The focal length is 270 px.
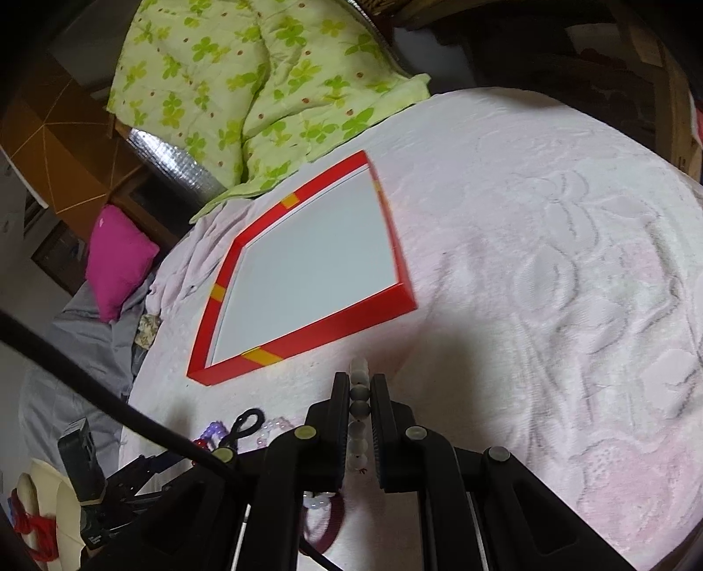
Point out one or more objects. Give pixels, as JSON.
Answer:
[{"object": "pale bracelet", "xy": [358, 398]}]

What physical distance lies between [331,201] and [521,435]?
33.2 cm

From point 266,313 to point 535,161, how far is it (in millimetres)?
323

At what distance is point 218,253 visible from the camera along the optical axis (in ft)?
1.91

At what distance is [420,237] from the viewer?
228 mm

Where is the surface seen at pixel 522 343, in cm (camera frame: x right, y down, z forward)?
(9.5, 1.9, 13.3)

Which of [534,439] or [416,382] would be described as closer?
[534,439]

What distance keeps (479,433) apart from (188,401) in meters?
0.36

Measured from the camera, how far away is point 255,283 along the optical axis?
13.15 inches

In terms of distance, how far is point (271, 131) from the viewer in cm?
66.3

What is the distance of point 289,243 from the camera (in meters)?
0.34

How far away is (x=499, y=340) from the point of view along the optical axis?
0.468ft

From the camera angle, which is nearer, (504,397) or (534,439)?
(534,439)

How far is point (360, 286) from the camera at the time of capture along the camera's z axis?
0.23 metres

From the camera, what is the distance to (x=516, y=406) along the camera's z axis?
0.12 m

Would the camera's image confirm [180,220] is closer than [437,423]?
No

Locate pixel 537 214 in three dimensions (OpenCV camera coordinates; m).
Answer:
(0.142, -0.075, 0.168)

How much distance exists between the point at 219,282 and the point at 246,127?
2.071 feet
